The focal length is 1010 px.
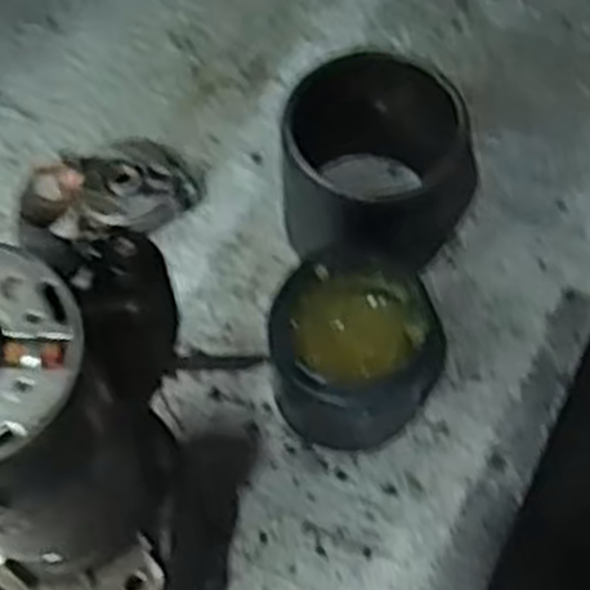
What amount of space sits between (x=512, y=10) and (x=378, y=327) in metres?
0.301

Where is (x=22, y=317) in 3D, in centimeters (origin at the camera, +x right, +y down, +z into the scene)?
(-8.4, 0.7, 31.7)

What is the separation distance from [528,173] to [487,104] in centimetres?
6.1

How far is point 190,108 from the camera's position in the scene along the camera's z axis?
71.9cm

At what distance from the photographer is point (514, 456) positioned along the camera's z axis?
23.76 inches

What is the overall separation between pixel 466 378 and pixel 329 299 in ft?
0.346

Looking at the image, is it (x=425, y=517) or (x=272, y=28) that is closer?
(x=425, y=517)

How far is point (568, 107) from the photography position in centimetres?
70.9

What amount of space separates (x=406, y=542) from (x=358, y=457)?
2.23 inches

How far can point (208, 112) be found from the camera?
71.6 cm

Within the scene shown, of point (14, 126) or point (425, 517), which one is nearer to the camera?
point (425, 517)

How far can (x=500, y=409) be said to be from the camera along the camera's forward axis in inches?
24.35

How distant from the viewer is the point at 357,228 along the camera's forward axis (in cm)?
57.8

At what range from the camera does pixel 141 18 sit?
756 mm

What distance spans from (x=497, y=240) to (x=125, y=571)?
1.128 ft

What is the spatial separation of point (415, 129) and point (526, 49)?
0.457ft

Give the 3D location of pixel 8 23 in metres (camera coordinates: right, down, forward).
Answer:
(-0.215, -0.204, 0.754)

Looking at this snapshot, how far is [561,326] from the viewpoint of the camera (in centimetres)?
64.4

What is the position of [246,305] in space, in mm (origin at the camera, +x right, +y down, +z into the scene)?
(-31, 7, 650)

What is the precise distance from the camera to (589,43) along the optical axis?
29.01 inches
